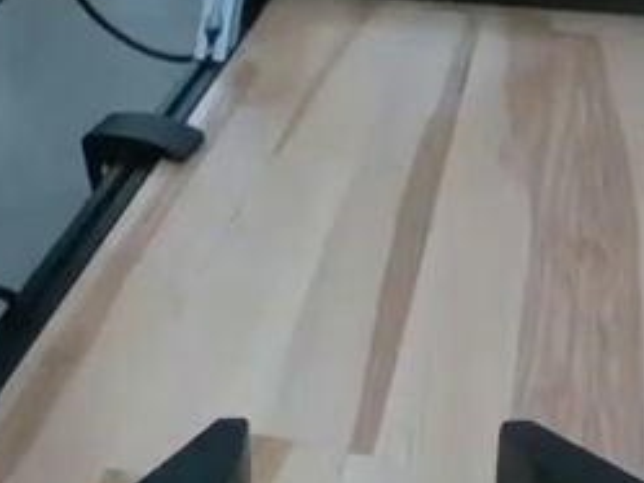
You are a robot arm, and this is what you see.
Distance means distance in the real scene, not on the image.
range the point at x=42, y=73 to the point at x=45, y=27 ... 30 centimetres
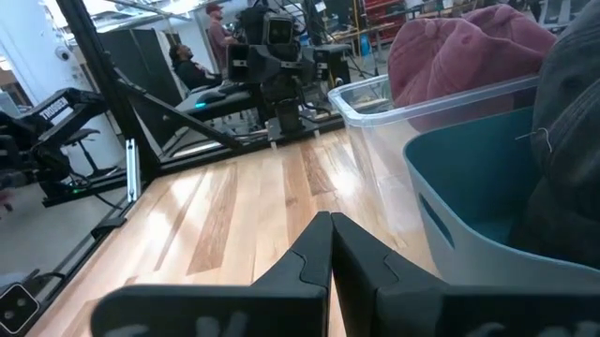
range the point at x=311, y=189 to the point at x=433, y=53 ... 26 centimetres
